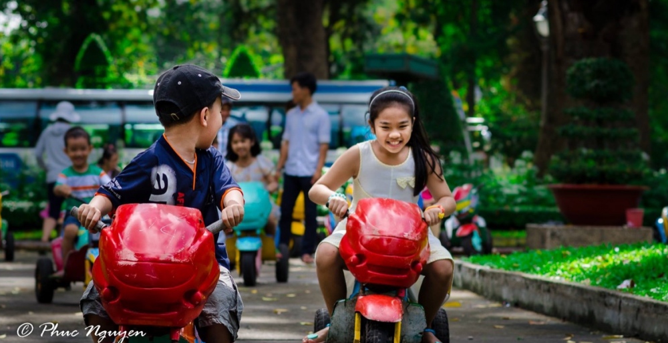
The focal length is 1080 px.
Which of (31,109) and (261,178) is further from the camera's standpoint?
(31,109)

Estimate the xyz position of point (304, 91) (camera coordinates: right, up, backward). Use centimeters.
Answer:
(-34, 92, -1239)

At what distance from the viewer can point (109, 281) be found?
3608 millimetres

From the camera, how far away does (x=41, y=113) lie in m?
27.7

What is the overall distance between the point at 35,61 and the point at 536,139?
1608 cm

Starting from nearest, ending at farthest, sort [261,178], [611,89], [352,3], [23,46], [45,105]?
[261,178] → [611,89] → [45,105] → [352,3] → [23,46]

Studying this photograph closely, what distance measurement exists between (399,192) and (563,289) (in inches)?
110

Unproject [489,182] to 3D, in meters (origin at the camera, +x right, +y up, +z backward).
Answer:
(2.87, -0.21, -19.77)

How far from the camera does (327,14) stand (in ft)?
124

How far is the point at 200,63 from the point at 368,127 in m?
31.8

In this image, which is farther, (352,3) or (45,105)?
(352,3)

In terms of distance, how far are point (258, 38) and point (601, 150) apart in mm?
41142

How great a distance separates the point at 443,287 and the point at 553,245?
8149 mm

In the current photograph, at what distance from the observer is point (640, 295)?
6.99 m

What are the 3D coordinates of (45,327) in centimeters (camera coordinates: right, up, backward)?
(-192, -104, -716)

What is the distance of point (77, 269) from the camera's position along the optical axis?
846 centimetres

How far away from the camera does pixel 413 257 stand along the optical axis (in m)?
4.79

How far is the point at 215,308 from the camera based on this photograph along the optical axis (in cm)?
408

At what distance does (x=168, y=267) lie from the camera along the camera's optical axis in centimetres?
355

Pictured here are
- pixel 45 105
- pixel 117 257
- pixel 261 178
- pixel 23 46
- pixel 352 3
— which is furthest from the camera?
pixel 23 46

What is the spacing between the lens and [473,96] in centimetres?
3320

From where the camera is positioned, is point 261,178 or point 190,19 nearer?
point 261,178

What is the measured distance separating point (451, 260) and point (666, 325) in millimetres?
1830
